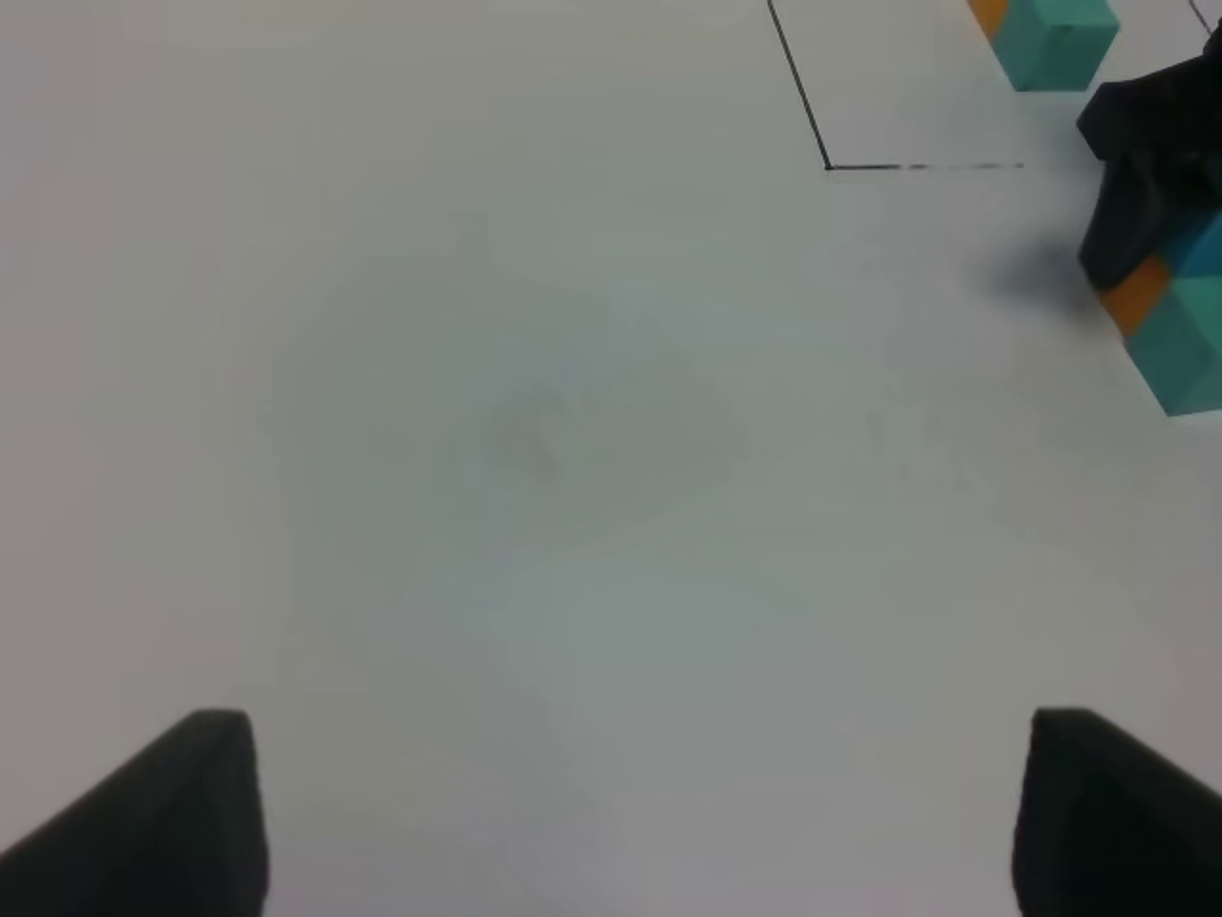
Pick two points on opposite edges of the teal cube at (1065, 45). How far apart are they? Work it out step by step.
Actual span ≈ 5.6 cm
Edge pixels: (991, 45), (1110, 45)
Span in pixels = 1110 - 991 = 119 px
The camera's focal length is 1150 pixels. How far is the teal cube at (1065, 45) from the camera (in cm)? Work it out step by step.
Depth = focal length × actual span / span in pixels = 1150 × 5.6 / 119 = 54.1 cm
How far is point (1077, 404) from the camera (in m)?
0.464
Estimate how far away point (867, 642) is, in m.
0.394
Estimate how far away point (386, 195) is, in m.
0.485
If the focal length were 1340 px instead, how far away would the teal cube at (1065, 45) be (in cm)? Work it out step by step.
Depth = focal length × actual span / span in pixels = 1340 × 5.6 / 119 = 63.1 cm
